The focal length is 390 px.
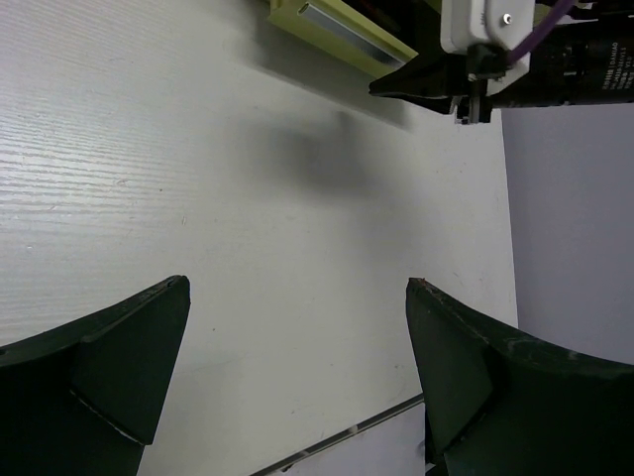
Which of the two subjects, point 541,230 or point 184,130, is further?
point 541,230

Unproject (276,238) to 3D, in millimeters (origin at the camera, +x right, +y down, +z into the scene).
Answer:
(-29, -3, 344)

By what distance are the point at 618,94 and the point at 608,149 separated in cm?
49.1

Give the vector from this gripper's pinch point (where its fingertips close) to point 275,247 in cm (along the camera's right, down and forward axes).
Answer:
(-2.4, -1.2, 19.3)

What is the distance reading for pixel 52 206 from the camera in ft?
0.751

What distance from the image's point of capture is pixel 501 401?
0.246 ft

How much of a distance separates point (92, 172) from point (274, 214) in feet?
0.483

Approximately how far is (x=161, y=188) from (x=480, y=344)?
0.246m

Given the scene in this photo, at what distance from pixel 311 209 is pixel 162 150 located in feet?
0.487

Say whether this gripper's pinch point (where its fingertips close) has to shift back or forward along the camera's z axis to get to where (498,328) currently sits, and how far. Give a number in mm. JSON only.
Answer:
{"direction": "back", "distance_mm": 56}

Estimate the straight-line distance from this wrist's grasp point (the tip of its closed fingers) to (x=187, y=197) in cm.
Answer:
17.0

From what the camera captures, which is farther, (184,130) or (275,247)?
(275,247)

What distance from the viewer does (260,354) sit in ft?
1.059

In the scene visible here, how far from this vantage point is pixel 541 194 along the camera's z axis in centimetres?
73.5

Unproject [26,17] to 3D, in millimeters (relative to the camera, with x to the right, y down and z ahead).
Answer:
(-167, -132, 227)

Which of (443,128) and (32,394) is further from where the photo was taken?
(443,128)

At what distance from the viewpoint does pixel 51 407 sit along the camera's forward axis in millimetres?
72

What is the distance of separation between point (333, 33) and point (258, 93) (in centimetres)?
8.0

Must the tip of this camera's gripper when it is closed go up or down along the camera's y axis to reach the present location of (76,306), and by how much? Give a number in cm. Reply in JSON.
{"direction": "down", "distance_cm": 2.3}

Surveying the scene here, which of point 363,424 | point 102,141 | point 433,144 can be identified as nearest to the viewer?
point 102,141

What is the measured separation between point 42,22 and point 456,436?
11.83 inches

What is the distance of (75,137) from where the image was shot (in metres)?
0.240

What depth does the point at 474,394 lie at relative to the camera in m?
0.087

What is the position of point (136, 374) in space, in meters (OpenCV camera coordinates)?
(-0.047, 0.036, 0.106)

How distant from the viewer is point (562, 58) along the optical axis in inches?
10.38

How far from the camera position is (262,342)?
0.325 m

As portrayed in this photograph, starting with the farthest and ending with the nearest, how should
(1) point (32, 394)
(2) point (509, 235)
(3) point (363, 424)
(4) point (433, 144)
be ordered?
(2) point (509, 235) → (4) point (433, 144) → (3) point (363, 424) → (1) point (32, 394)
